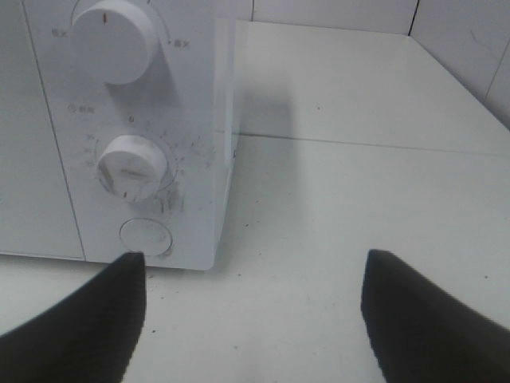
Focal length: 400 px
The width across the timer knob near (131,165) works out to 3.5 cm.
A gripper closing on the round button near (146,235) needs an opening of about 3.6 cm.
The distance from the camera to the round button near (146,235) is 27.5 cm.
